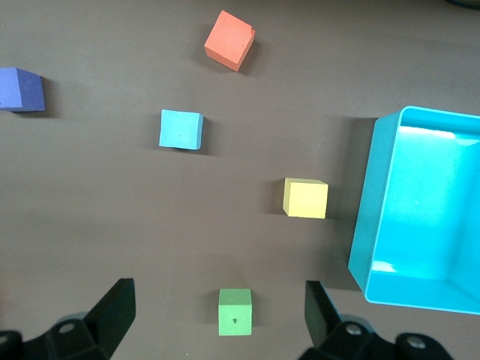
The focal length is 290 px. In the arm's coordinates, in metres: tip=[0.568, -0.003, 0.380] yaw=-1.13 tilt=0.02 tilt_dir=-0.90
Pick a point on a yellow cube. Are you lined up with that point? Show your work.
Yellow cube: pixel (304, 194)
Going straight down, the gripper lands at: (230, 189)
Offset right in the picture: about 0.123 m
Offset up in the picture: about -0.001 m
Picture right, in the arm's axes = (cos(yaw), sin(yaw)) = (cos(-1.13), sin(-1.13)) = (0.427, -0.904)
Picture up, in the arm's axes = (-sin(yaw), cos(yaw)) = (0.904, 0.427)
Move = offset right * picture right + offset up * picture up = 0.123 * (0.427, -0.904) + (-0.001) * (0.904, 0.427) = (0.052, -0.112) m
Goal = tip + move = (0.568, -0.003) + (0.052, -0.112) = (0.620, -0.115) m
Length of the move = sqrt(0.052^2 + (-0.112)^2) = 0.123 m
Lined up (within 0.02 m)? 0.123 >= 0.02, so no
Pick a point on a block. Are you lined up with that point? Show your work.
Block: pixel (229, 43)
Going straight down, the gripper lands at: (230, 189)
Offset right in the picture: about 0.002 m
Offset up in the picture: about 0.247 m
Picture right, in the arm's axes = (cos(yaw), sin(yaw)) = (cos(-1.13), sin(-1.13)) = (0.427, -0.904)
Picture up, in the arm's axes = (-sin(yaw), cos(yaw)) = (0.904, 0.427)
Move = offset right * picture right + offset up * picture up = 0.002 * (0.427, -0.904) + 0.247 * (0.904, 0.427) = (0.224, 0.104) m
Goal = tip + move = (0.568, -0.003) + (0.224, 0.104) = (0.792, 0.101) m
Length of the move = sqrt(0.224^2 + 0.104^2) = 0.247 m
Lined up (within 0.02 m)? 0.247 >= 0.02, so no
